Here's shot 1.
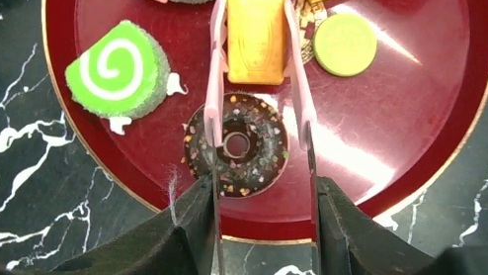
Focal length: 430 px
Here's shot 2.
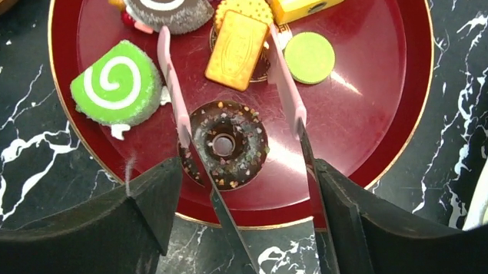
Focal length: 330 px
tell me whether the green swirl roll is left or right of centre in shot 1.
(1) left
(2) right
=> (1)
